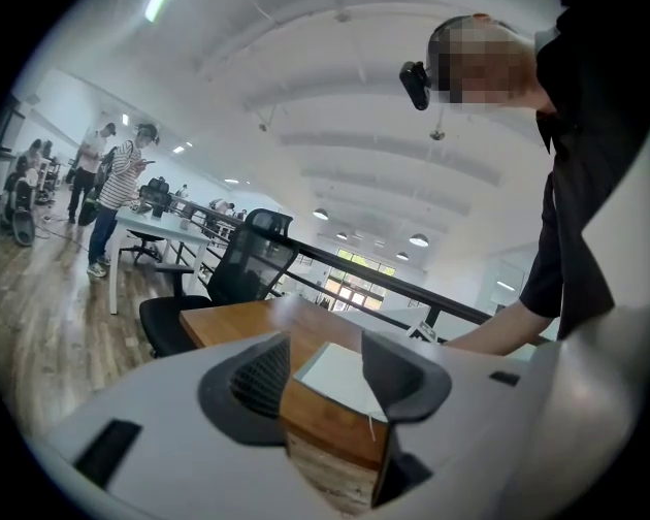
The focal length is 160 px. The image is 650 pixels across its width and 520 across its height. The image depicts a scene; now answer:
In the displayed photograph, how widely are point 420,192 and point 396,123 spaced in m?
1.990

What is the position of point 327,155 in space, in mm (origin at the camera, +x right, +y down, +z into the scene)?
(72, -2774, 3638)

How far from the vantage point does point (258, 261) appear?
0.880 meters

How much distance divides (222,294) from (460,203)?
4981mm

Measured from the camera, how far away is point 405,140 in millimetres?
2398

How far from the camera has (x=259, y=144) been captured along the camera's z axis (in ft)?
11.135

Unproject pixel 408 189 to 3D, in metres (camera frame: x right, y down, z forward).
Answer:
(2.210, -1.874, 3.628)

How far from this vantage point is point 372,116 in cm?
212.6

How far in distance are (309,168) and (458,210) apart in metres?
4.588

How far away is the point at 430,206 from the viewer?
3.803 metres

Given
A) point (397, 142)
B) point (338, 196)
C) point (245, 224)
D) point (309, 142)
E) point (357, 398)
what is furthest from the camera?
point (338, 196)

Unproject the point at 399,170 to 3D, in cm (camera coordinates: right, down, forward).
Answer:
(178.1, -211.8, 317.8)

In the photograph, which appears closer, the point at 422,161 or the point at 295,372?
the point at 295,372

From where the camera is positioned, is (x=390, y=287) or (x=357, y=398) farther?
(x=390, y=287)

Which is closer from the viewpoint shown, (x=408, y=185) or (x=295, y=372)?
(x=295, y=372)

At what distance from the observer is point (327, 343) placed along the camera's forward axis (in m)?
0.465

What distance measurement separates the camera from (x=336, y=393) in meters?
0.263

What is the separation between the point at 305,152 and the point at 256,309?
14.999ft

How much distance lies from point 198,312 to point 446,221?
562.4cm

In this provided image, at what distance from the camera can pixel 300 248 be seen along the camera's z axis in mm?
1004

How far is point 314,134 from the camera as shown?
10.231ft

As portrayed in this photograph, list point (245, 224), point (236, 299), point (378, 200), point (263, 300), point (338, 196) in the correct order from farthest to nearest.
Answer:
point (338, 196), point (378, 200), point (245, 224), point (236, 299), point (263, 300)

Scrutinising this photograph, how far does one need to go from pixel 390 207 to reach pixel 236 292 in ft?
16.756
